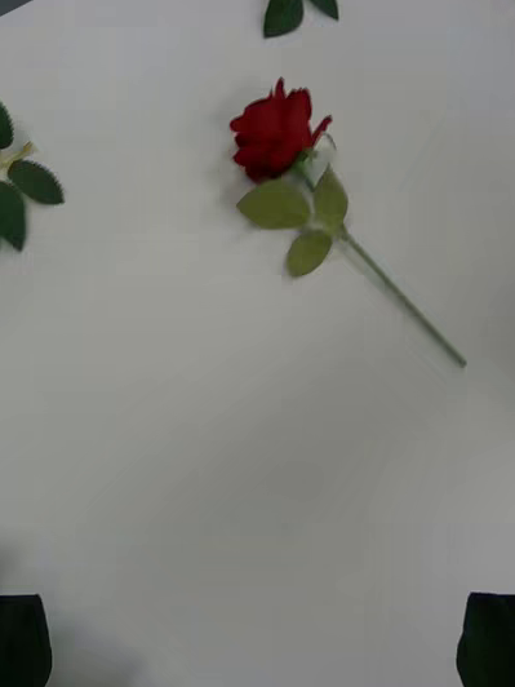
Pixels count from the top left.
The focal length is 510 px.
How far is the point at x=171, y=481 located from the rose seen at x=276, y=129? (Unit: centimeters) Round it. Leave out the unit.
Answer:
30
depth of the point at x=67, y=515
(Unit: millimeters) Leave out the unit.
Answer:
353
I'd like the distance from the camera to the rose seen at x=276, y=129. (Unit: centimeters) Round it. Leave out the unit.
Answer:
43
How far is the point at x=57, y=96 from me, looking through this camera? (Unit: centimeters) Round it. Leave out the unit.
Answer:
43
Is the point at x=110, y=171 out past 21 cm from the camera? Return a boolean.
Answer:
True
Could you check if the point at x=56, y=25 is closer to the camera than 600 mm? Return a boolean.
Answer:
True
